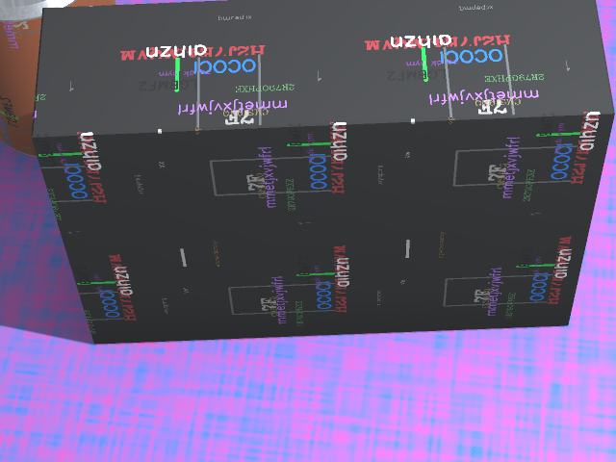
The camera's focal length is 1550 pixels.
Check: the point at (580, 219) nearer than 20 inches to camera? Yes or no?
No
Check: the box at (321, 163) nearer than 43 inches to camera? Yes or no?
Yes
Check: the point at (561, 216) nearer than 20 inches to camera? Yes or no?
No
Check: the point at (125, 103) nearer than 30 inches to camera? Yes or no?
Yes
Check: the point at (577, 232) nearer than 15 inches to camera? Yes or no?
No
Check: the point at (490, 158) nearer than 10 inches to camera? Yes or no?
No
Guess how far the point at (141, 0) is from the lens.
Approx. 32.0 inches
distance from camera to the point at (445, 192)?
Approx. 23.9 inches
